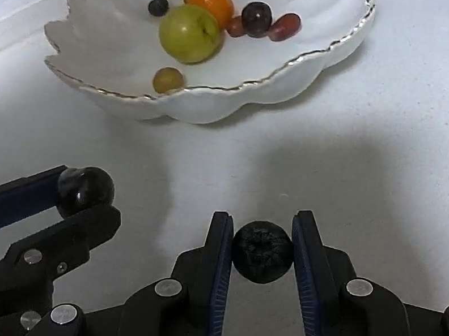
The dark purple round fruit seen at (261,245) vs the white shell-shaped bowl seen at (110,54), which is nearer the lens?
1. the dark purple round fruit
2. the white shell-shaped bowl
1.

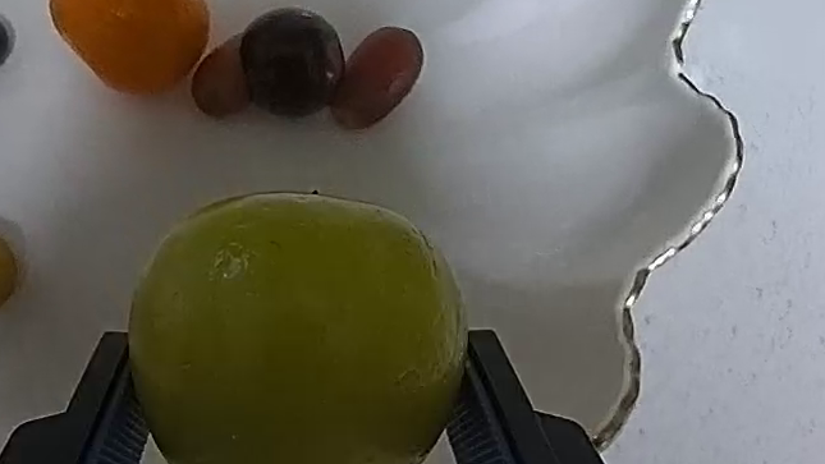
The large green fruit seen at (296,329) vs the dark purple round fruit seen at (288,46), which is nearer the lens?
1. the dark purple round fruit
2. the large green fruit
2.

